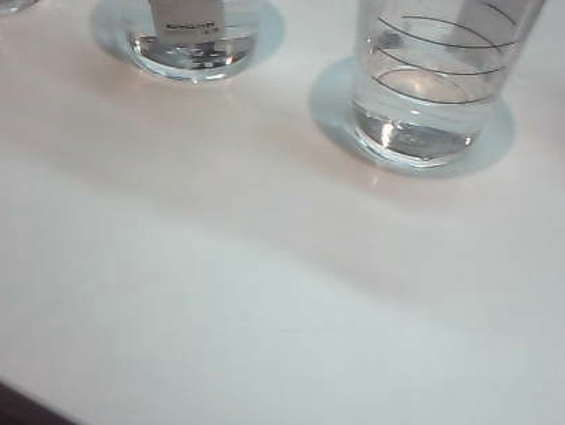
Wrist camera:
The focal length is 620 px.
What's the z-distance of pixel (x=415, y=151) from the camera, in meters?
0.264 meters
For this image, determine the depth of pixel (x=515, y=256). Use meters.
0.242 meters
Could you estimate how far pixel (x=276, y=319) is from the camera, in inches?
8.4 inches
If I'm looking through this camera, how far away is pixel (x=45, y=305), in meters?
0.212 meters
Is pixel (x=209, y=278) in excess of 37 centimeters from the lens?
no
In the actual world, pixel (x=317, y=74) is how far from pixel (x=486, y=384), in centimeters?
18.1 centimeters
